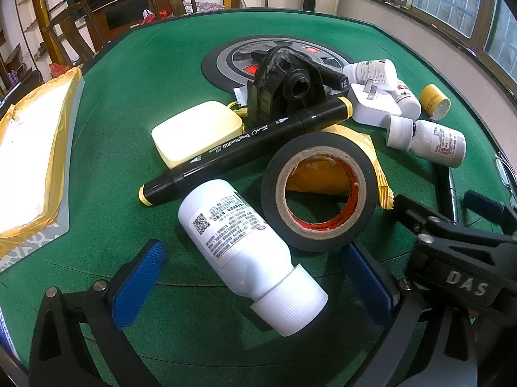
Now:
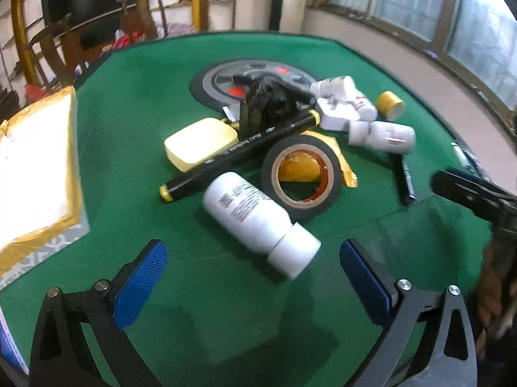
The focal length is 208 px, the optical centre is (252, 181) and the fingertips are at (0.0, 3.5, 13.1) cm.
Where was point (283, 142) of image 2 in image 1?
[298, 141]
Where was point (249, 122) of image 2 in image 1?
[258, 108]
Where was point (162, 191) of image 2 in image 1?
[140, 193]
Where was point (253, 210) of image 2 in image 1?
[235, 244]
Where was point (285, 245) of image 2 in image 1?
[279, 294]
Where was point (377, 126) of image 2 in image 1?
[423, 126]
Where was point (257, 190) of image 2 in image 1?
[248, 212]
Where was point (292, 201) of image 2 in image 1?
[302, 228]
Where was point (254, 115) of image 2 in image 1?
[264, 99]
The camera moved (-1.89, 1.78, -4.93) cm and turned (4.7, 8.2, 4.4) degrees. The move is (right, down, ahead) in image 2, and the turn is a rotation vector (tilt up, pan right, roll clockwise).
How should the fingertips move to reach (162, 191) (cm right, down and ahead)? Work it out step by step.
In image 1: (140, 193)
Lens distortion: too large to triangulate
Depth by eye: about 16.9 cm
Right of the camera: about -7.8 cm
Down from the camera: about 0.8 cm
From the fingertips = (right, down, depth) - fingertips = (-7.8, 0.8, 16.9) - (0.0, 3.5, 13.1) = (-7.8, -2.7, 3.8) cm
Is that point where the fingertips would close? no
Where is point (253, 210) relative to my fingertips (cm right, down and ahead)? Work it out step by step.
In image 1: (235, 244)
Lens distortion: small
With the camera's turn undone = (235, 244) rotated by (-4.7, -8.2, -4.4) degrees = (209, 267)
Disparity in y = 267 - 210 = 57 px
Pixels from centre = 267 - 181 = 86 px
Depth = (focal length * move down - pixels from centre * move ahead) / disparity = (208 * 1.78 - 86 * (-4.93)) / 57 = (370.24 - (-423.98)) / 57 = 794.22 / 57 = 13.9 cm
Right of the camera = (x - centre x) * depth / focal length = (253 - 252) * 13.9 / 208 = 0.1 cm
Down from the camera = (y - centre y) * depth / focal length = (210 - 181) * 13.9 / 208 = 1.9 cm
From the fingertips = (right, down, depth) - fingertips = (0.1, 1.9, 13.9) - (0.0, 3.5, 13.1) = (0.1, -1.6, 0.8) cm
Is that point where the fingertips would close? maybe
